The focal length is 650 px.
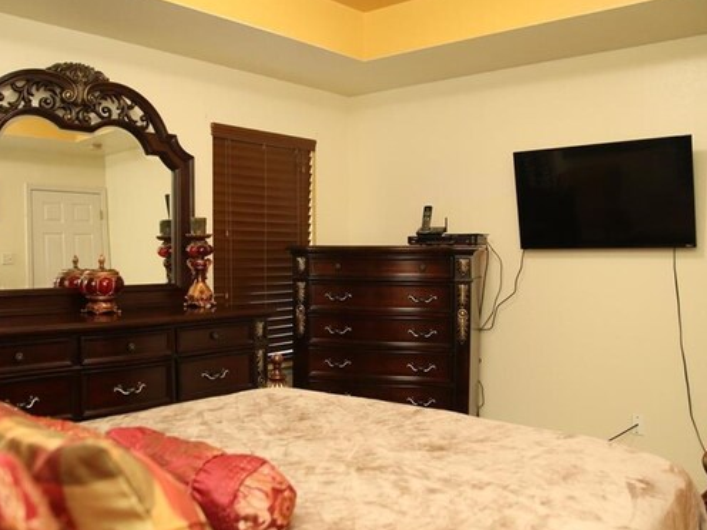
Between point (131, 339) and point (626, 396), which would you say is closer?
point (131, 339)

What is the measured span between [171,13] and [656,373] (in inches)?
126

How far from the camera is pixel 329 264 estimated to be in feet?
13.1

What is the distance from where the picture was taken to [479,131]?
4299 millimetres

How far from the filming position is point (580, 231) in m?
3.87

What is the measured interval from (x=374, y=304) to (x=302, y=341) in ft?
1.69

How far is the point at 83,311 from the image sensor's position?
3.22m

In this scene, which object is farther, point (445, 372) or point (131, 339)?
point (445, 372)

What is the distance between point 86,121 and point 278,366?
1.63 meters

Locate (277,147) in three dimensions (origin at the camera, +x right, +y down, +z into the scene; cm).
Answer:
(-51, -78, 435)

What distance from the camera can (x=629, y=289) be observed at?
12.4ft

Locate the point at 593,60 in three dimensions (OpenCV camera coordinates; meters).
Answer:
(1.40, -1.19, 3.88)

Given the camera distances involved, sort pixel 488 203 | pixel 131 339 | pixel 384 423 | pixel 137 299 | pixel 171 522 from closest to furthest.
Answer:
pixel 171 522, pixel 384 423, pixel 131 339, pixel 137 299, pixel 488 203

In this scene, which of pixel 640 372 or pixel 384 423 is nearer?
pixel 384 423

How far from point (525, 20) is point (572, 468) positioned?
8.30 ft

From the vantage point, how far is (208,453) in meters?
1.30

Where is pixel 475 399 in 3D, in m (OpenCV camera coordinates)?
(0.79, 0.87, 4.26)

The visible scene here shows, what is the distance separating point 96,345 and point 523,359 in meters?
2.58

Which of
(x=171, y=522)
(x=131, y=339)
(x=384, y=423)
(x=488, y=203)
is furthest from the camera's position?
(x=488, y=203)

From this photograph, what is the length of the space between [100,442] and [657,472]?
1.44 metres

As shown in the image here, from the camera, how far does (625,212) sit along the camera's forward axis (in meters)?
3.71

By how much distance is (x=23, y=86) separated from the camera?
3.09m

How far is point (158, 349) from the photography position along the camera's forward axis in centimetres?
307
